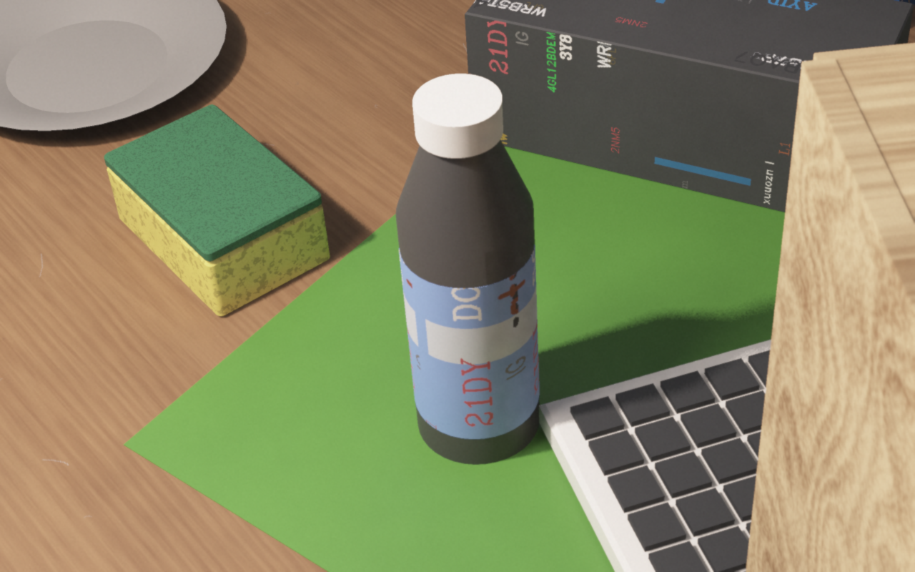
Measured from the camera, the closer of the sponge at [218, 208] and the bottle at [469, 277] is the bottle.
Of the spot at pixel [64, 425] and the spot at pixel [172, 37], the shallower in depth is the spot at pixel [64, 425].
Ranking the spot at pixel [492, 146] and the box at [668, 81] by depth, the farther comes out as the box at [668, 81].
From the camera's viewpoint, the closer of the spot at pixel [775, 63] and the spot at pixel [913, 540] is the spot at pixel [913, 540].
